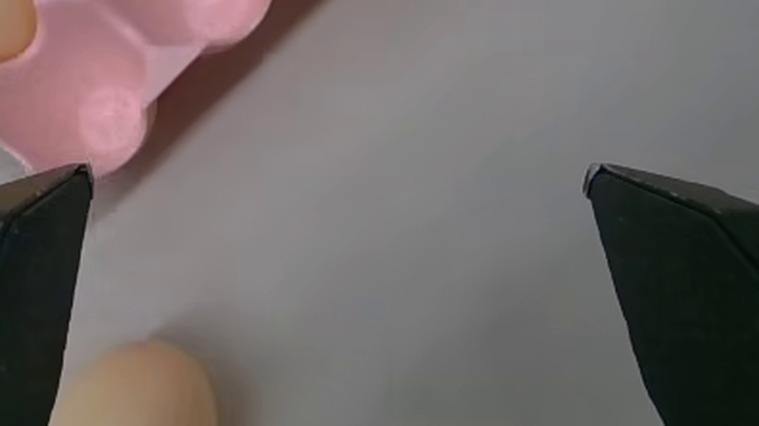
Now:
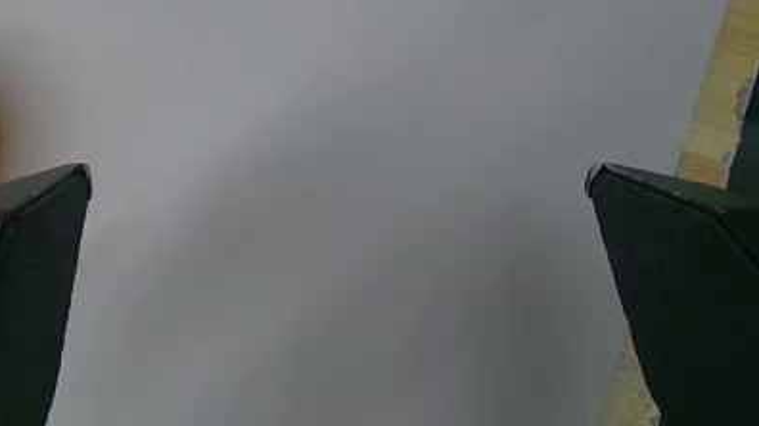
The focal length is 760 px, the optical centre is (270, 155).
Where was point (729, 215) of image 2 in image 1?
on the gripper
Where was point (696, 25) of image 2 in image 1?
out of view
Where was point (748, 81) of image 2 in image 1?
out of view
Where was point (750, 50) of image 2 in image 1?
out of view
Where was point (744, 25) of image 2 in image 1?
out of view
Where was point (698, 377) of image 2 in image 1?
on the gripper
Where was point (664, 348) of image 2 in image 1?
on the gripper
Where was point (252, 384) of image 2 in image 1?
out of view
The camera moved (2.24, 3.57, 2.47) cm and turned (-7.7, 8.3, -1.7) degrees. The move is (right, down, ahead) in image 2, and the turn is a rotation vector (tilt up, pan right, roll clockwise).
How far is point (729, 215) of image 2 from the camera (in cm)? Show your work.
Match in image 1: it moves with the camera, so can't triangulate
Estimated depth ≈ 7.7 cm
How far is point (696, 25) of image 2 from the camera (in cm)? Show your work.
Match in image 1: out of view, so can't triangulate
Estimated depth ≈ 14.8 cm
